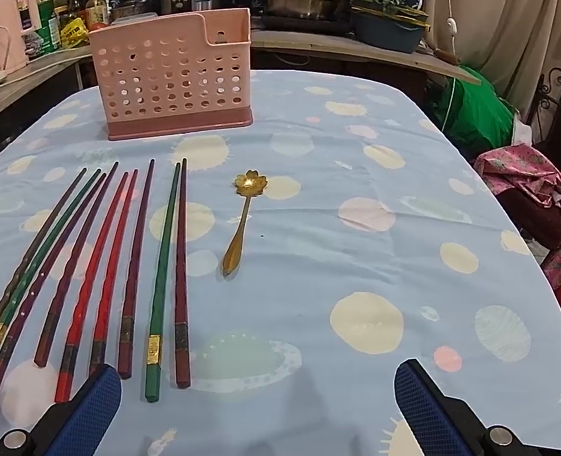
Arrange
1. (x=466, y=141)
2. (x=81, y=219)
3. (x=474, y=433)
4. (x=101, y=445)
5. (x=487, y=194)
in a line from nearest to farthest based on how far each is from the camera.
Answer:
(x=474, y=433), (x=101, y=445), (x=81, y=219), (x=487, y=194), (x=466, y=141)

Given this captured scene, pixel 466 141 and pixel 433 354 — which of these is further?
pixel 466 141

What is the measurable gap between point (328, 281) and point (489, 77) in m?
1.497

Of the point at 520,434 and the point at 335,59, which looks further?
the point at 335,59

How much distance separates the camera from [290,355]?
0.598 feet

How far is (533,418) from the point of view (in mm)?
145

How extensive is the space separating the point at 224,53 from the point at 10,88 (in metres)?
0.487

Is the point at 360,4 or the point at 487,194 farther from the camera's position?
the point at 360,4

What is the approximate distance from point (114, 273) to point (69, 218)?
0.326ft

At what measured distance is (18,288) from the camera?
0.203m

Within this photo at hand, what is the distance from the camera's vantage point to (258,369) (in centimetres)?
17.5

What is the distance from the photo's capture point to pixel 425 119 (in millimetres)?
491

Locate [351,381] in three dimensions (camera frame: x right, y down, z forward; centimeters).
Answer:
(4.0, 8.4, 17.1)

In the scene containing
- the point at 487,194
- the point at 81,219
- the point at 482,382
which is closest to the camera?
the point at 482,382

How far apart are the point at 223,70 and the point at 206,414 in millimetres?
346

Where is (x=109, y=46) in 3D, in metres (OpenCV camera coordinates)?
(-0.186, -0.214, 0.309)

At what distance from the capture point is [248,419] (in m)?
0.152

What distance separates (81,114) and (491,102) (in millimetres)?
1168

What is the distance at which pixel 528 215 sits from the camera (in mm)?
875

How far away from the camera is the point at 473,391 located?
164 mm

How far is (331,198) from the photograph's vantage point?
0.294m

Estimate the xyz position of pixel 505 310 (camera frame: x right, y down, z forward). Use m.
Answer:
(0.172, 0.056, 0.211)

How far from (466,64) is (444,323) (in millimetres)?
1420
